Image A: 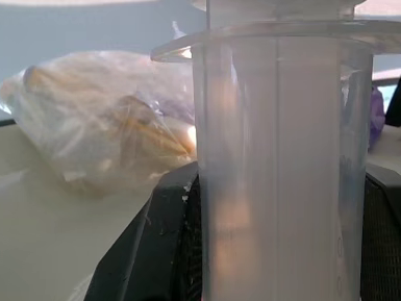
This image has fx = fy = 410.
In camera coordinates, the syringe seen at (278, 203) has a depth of 3.0 in.
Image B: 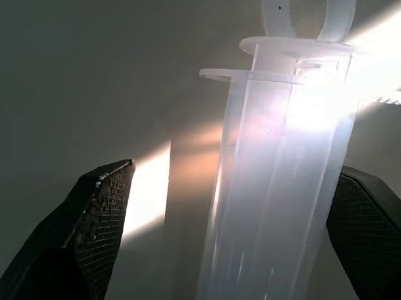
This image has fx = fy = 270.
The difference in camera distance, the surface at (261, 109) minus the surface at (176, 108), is -1.2 in.
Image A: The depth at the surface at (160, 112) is 17.3 in.
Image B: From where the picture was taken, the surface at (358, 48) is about 2.8 in away.
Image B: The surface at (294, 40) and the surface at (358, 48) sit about 0.7 in from each other.
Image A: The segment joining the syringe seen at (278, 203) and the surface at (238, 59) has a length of 1.1 in.
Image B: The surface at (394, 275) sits 2.4 in from the camera.
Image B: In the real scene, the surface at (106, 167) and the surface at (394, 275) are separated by 3.2 in, point to point.
